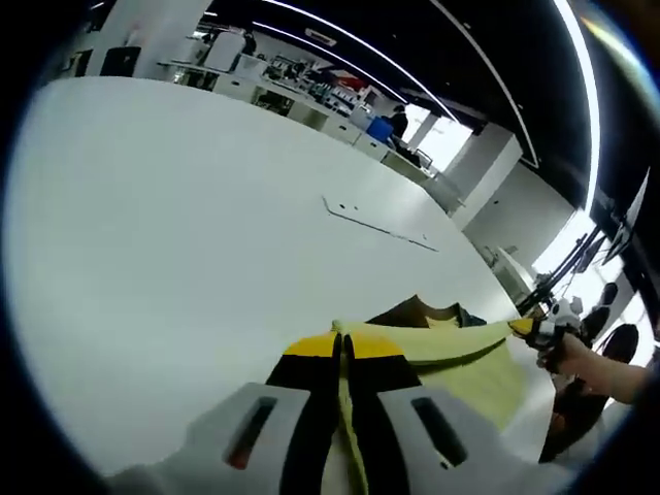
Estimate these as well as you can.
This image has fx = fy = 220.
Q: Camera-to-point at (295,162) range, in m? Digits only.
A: 0.40
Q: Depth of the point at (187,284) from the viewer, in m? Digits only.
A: 0.13
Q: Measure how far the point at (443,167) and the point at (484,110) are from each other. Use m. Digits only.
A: 1.86
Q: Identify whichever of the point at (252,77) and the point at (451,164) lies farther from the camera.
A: point at (451,164)
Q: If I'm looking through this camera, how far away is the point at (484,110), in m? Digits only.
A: 3.24
